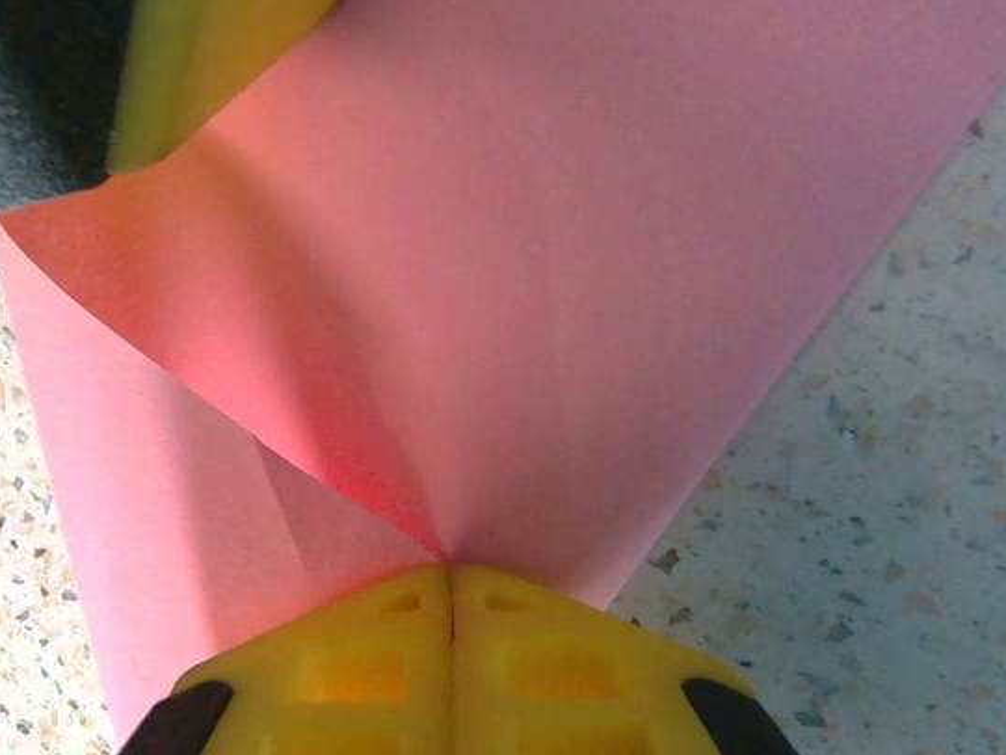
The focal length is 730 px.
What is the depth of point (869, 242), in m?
0.073
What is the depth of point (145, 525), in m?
0.108
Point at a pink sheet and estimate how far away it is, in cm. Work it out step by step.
Pixel: (491, 259)
Endpoints: (25, 363), (971, 116)
Size in the image = sqrt((971 - 25)^2 + (363 - 116)^2) = 978 px
Actual size: about 12.3 cm
Distance = focal length * actual size / size in the image = 730 * 12.3 / 978 = 9.2 cm
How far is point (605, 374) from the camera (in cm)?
8.4
